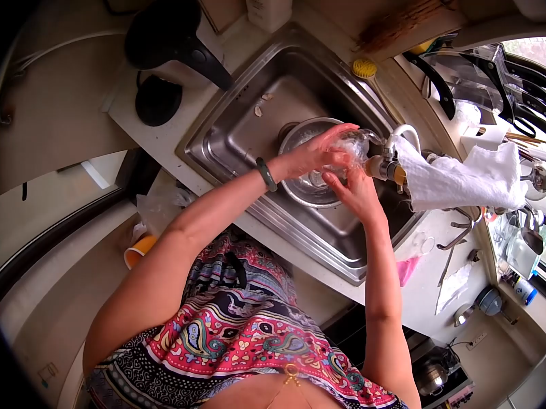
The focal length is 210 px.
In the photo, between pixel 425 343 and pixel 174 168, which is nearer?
pixel 174 168

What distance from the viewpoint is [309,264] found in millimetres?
580

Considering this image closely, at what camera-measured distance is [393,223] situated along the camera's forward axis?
56.6 cm

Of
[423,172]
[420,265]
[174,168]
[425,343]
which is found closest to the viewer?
[423,172]

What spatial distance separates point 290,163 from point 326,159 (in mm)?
60

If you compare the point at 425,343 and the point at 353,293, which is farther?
the point at 425,343

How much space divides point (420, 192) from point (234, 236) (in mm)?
632

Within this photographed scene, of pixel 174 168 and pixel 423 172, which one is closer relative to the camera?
pixel 423 172

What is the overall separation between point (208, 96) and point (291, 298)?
0.626 metres

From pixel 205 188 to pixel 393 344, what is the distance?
0.526m

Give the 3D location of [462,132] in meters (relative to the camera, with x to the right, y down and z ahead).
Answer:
(0.507, -0.192, 0.367)

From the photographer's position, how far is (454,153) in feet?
1.334

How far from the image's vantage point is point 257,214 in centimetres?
53.1

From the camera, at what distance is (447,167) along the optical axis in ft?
0.599

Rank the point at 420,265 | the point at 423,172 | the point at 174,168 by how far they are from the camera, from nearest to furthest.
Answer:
the point at 423,172
the point at 174,168
the point at 420,265

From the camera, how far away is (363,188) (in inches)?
13.24

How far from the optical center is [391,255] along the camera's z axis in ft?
1.092

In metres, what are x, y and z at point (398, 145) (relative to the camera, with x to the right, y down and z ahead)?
(0.131, -0.062, 0.187)

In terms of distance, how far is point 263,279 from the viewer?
0.529 m

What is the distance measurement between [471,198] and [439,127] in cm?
40.0

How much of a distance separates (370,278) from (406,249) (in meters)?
0.340

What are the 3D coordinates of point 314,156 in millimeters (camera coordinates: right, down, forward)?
(66, -78, 334)

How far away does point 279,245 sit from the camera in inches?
22.09
